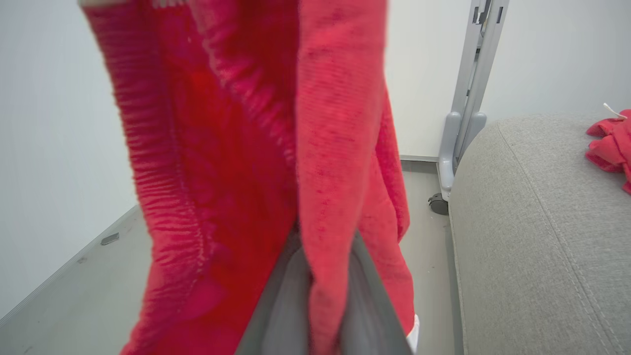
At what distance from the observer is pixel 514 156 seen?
1.171 feet

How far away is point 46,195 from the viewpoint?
22.47 inches

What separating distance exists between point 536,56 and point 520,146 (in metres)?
0.401

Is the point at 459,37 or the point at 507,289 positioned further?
the point at 459,37

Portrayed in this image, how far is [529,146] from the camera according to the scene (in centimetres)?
35.3

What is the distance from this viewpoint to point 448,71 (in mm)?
656

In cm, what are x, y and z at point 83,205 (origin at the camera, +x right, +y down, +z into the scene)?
(-63.2, 7.6, 64.7)

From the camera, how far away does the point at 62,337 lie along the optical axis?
0.543 meters

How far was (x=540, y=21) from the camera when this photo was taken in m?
0.532

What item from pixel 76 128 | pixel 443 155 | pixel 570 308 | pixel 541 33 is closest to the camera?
pixel 570 308

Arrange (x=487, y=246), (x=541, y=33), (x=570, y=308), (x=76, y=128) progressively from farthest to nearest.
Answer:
(x=76, y=128) → (x=541, y=33) → (x=487, y=246) → (x=570, y=308)

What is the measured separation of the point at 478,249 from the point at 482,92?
511 millimetres

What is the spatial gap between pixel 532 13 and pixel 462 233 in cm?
54.6

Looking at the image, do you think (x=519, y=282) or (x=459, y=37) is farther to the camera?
(x=459, y=37)

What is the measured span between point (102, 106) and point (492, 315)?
0.960 m

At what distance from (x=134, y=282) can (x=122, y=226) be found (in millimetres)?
290

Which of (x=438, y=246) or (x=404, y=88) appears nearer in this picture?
(x=438, y=246)

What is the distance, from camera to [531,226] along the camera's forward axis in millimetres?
270

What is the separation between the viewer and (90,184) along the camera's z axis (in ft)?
2.163

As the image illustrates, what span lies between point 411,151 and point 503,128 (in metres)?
0.395

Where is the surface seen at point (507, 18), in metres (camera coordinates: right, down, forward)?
(0.461, -0.380, 0.549)

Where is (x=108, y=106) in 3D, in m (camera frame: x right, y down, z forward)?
(-0.579, -0.203, 0.668)

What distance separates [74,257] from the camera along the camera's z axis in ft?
2.112
